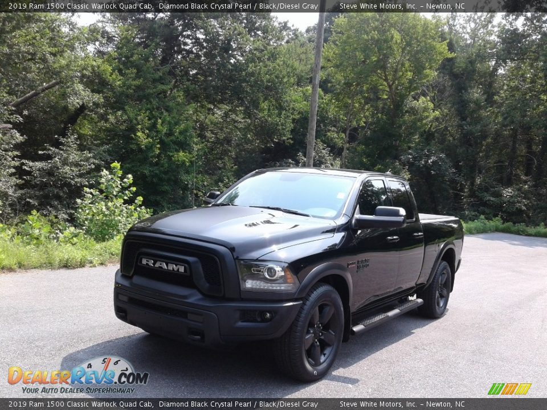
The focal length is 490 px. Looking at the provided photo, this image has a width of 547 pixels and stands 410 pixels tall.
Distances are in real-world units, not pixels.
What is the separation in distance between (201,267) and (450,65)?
131ft

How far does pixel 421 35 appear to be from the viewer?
116ft

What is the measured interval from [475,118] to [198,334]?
3628 cm

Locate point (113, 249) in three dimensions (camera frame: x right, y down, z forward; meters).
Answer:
(-3.04, 0.85, 9.33)

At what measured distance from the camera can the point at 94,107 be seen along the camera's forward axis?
28109 mm

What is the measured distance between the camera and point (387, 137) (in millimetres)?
37906

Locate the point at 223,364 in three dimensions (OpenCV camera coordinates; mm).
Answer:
(-462, 1480, 4535)

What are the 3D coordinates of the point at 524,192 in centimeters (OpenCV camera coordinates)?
(1635, -83, 3191)

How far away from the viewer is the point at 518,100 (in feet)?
104

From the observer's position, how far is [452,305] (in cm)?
778

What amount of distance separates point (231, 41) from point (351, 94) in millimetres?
10575

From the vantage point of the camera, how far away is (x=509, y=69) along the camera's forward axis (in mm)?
34812

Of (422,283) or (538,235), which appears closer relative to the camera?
(422,283)

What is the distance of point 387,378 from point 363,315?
847 millimetres

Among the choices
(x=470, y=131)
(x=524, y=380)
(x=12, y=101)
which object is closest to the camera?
(x=524, y=380)

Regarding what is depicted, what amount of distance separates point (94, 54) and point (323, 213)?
93.6 ft

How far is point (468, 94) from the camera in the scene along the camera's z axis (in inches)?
1428

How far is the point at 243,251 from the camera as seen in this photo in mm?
3881

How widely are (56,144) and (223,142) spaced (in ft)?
45.8

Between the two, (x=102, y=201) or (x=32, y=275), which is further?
(x=102, y=201)

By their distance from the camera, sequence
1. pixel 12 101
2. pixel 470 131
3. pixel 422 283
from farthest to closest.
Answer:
pixel 470 131, pixel 12 101, pixel 422 283

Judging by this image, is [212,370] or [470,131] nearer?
[212,370]

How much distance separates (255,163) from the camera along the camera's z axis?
40531mm
